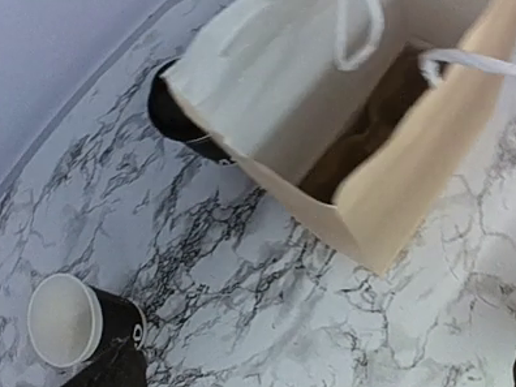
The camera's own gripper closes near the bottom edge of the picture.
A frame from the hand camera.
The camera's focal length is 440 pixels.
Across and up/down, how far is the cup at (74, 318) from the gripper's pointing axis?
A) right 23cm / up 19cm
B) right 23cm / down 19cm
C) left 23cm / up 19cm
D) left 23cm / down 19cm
D) left 23cm / down 19cm
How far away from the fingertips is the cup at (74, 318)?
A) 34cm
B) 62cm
A) 34cm
